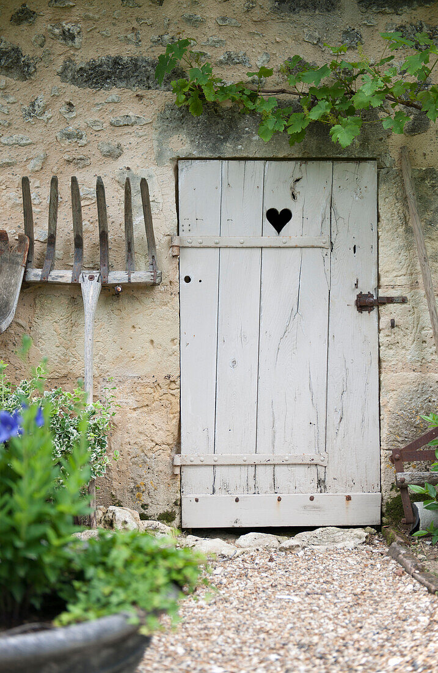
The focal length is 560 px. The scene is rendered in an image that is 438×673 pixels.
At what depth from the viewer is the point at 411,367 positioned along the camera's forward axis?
276 cm

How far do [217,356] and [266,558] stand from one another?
942 mm

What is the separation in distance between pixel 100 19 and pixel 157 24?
0.28 metres

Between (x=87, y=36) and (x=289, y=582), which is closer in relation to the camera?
(x=289, y=582)

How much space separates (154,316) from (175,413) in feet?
1.58

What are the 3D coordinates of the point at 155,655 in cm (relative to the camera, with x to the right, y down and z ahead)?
(-19, 95, 167)

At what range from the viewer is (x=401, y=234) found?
9.09 feet

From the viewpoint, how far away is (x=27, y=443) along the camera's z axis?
127 centimetres

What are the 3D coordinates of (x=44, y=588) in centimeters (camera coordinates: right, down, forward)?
(-40, 57, 128)

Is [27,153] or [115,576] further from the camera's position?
[27,153]

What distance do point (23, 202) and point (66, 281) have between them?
0.42 m

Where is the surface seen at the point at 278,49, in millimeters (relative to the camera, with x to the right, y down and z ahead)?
(288, -1392, 2725)

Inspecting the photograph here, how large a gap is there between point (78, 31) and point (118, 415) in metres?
1.85

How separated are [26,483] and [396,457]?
6.13ft

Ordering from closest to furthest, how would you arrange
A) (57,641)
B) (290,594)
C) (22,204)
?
(57,641)
(290,594)
(22,204)

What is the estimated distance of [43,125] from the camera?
2695 millimetres

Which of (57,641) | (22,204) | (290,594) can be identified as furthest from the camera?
(22,204)

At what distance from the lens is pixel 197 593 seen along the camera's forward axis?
6.88ft

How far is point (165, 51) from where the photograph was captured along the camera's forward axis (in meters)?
2.70

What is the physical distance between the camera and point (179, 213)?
2.72m

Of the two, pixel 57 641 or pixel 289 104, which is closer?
pixel 57 641

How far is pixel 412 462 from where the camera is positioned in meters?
2.72

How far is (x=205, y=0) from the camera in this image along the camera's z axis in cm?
272
